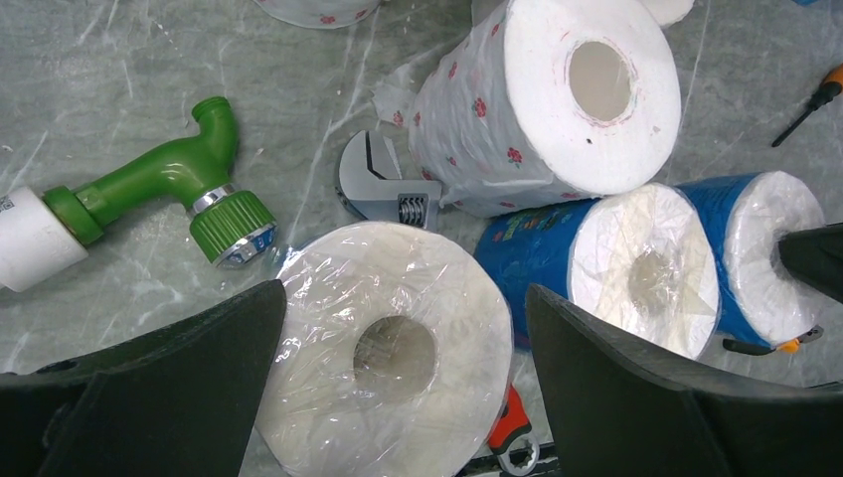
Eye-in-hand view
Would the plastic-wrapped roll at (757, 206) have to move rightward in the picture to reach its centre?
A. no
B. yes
A. no
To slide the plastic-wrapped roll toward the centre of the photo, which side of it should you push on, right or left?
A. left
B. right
B. right
